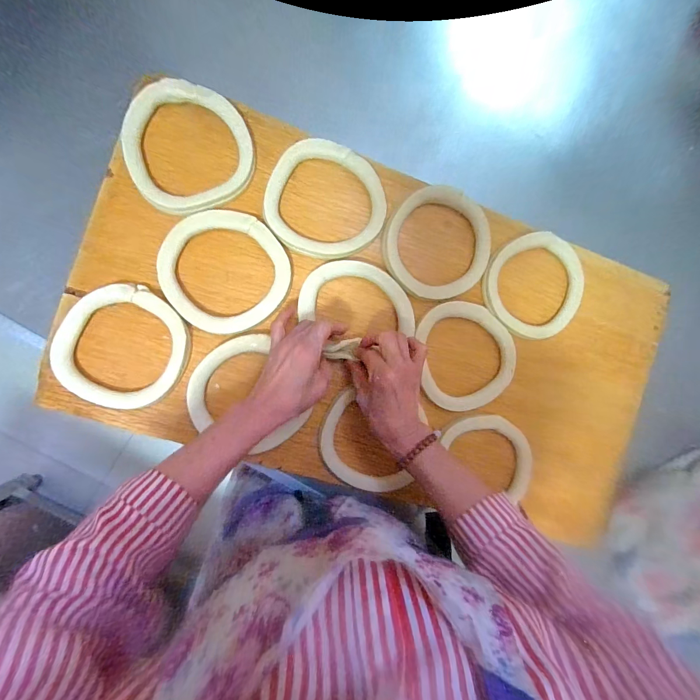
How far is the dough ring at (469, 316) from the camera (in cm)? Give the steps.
Endpoints: (464, 301), (464, 412)
Physical size ≈ 15.1 cm
Size in pixels = 412 - 301 = 111 px
Focal length ≈ 330 px
Depth = focal length · physical size / size in pixels = 330 · 15.1 / 111 = 44.9 cm
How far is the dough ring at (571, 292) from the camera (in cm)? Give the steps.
Endpoints: (534, 231), (534, 340)
Physical size ≈ 15.2 cm
Size in pixels = 340 - 231 = 109 px
Depth = focal length · physical size / size in pixels = 330 · 15.2 / 109 = 46.0 cm
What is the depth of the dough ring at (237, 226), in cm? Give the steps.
Endpoints: (156, 272), (291, 272)
Physical size ≈ 16.7 cm
Size in pixels = 291 - 156 = 135 px
Depth = focal length · physical size / size in pixels = 330 · 16.7 / 135 = 40.8 cm
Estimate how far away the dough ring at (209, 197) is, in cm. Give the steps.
Endpoints: (184, 80), (184, 215)
Physical size ≈ 16.2 cm
Size in pixels = 215 - 80 = 135 px
Depth = focal length · physical size / size in pixels = 330 · 16.2 / 135 = 39.6 cm
